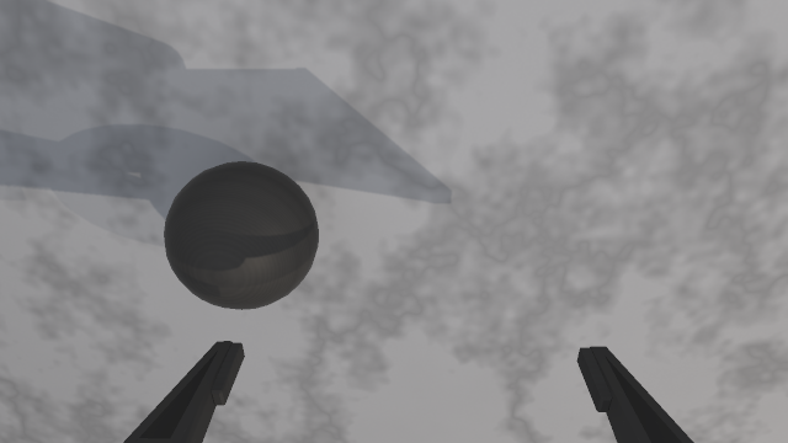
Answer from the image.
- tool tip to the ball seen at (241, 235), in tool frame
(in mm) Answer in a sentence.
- The TCP reaches the ball seen at (241, 235) after a tool-frame translation of 42 mm to the left, 18 mm up and 20 mm forward.
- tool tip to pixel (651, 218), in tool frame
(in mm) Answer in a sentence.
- The TCP reaches pixel (651, 218) after a tool-frame translation of 79 mm to the right, 4 mm up and 59 mm forward.
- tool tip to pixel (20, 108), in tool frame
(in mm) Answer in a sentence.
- The TCP reaches pixel (20, 108) after a tool-frame translation of 119 mm to the left, 38 mm up and 60 mm forward.
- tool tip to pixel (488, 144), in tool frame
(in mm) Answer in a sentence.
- The TCP reaches pixel (488, 144) after a tool-frame translation of 23 mm to the right, 28 mm up and 60 mm forward.
